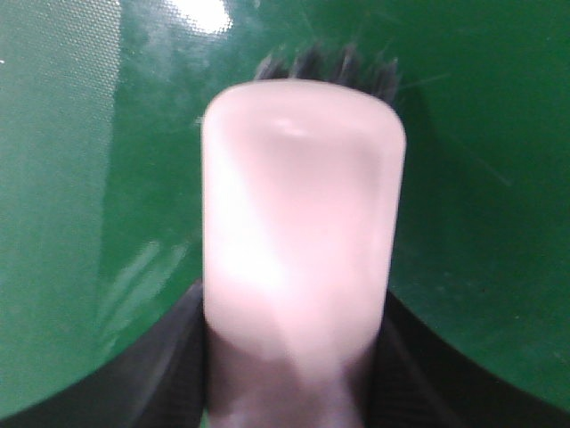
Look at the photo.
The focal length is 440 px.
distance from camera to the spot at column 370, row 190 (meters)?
About 0.093 m.

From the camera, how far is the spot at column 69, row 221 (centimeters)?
17.7 cm from the camera.

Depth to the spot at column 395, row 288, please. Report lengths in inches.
Looks like 7.0 in.

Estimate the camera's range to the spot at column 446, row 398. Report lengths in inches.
Estimated at 2.7 in.

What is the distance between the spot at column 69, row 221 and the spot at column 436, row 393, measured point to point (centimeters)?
My estimate is 15.4 cm.

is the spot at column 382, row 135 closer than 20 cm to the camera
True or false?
True

